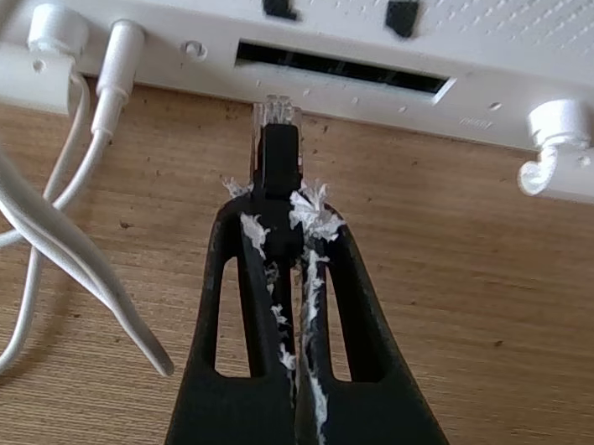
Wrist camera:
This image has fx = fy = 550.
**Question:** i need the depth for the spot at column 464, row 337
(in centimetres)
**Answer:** 15.4 centimetres.

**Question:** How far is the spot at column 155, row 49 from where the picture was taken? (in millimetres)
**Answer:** 144 millimetres.

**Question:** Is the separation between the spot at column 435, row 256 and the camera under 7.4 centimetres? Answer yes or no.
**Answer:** No.

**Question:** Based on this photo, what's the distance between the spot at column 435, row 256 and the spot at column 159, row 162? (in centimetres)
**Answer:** 8.3 centimetres.

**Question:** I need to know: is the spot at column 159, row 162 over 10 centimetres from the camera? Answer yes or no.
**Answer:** Yes.

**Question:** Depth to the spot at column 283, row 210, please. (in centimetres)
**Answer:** 11.2 centimetres.

